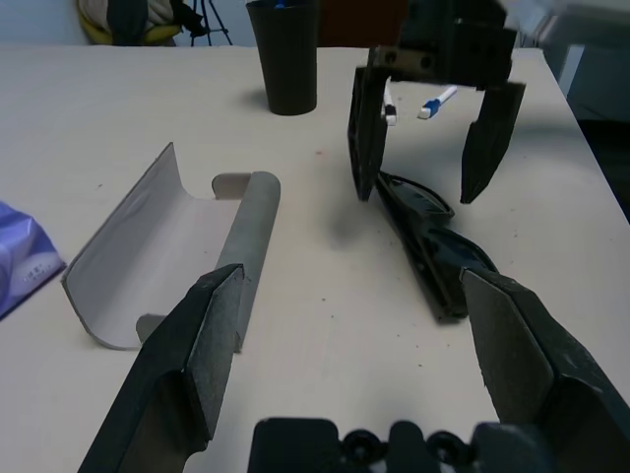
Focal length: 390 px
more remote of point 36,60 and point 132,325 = point 36,60
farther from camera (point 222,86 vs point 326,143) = point 222,86
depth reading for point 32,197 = 34.6cm
